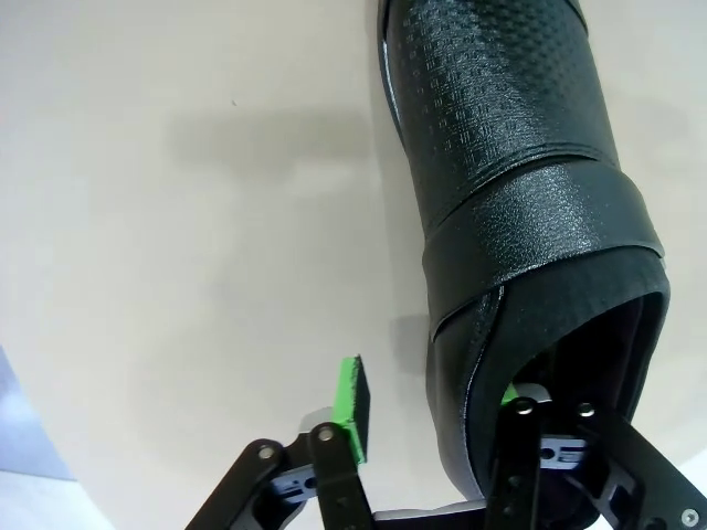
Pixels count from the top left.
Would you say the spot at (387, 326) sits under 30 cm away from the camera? Yes.
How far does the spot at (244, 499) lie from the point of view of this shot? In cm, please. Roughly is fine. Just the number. 8
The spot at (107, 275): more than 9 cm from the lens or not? Yes.
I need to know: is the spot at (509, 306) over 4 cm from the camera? Yes.
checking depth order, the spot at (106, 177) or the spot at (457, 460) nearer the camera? spot at (457, 460)
